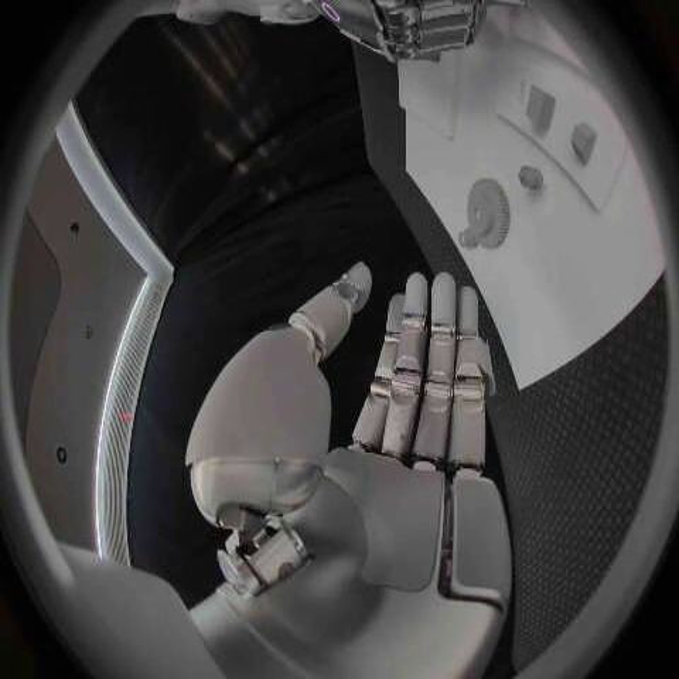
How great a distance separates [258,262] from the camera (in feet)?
3.368

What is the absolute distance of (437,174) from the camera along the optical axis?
225mm

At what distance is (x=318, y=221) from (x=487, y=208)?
3.425ft

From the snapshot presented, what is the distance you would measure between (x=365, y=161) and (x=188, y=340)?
1.437m

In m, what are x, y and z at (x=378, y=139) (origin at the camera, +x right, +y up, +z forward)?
(0.100, 0.443, 0.418)

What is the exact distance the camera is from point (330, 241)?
964mm

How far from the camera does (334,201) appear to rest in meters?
1.085

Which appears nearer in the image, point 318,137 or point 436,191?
point 436,191

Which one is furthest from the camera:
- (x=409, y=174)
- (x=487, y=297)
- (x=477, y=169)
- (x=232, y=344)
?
(x=232, y=344)

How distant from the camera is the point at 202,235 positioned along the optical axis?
1.229 meters

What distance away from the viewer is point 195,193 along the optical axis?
100.5cm

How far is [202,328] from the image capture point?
3.112 feet

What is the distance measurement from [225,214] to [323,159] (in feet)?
2.572

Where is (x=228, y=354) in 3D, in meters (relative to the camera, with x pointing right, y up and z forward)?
(-0.553, -0.060, 0.839)

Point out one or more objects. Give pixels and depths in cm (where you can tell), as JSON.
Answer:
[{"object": "gear", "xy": [484, 215], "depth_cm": 14.6}, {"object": "board", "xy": [596, 269]}]

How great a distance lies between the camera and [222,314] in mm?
946

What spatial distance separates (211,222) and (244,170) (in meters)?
0.441

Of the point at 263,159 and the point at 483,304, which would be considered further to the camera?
the point at 263,159
